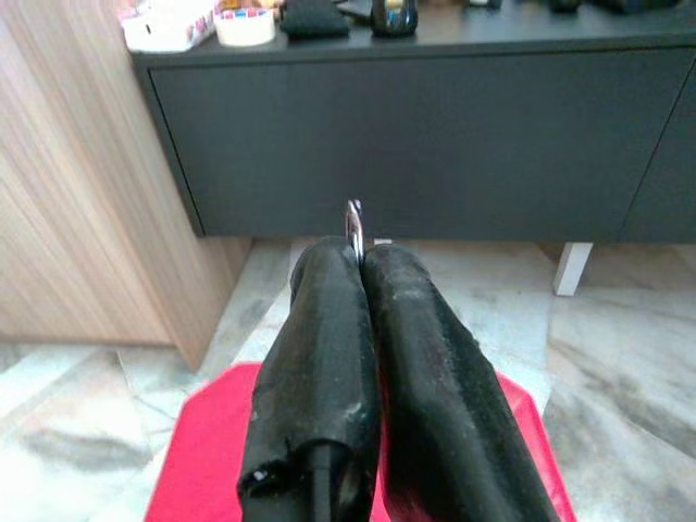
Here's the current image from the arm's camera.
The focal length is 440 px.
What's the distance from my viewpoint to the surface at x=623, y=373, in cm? ~79.0cm
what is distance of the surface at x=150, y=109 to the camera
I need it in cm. ~67.7cm
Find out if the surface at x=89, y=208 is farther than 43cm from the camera yep
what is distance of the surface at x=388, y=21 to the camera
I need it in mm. ~606mm
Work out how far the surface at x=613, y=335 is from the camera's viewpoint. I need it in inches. ~33.5in
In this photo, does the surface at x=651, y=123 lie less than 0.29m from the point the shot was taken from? nope
